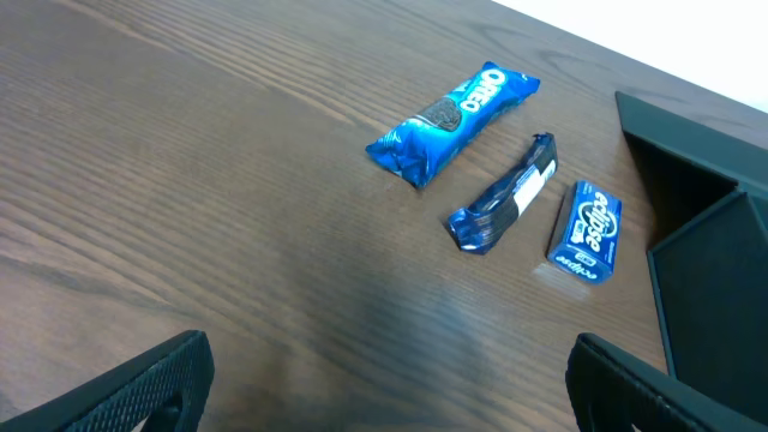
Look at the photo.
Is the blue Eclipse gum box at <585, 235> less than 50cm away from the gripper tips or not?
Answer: yes
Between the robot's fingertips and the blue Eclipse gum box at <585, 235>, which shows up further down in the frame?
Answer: the robot's fingertips
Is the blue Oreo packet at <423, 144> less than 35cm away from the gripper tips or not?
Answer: yes
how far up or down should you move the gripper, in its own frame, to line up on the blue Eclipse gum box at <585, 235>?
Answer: 5.8cm down
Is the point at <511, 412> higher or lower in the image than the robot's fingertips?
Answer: lower
